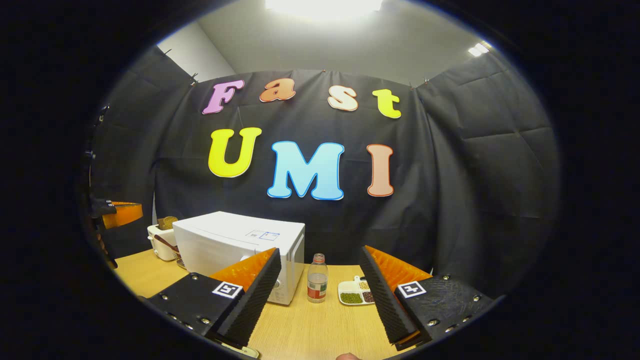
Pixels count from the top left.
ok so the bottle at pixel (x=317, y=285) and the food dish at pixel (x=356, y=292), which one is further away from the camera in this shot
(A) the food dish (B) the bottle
(A) the food dish
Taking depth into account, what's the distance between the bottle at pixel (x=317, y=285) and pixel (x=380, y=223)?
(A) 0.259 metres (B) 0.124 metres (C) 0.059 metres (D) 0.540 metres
(D) 0.540 metres
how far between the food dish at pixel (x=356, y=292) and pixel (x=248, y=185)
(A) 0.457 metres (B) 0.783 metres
(B) 0.783 metres
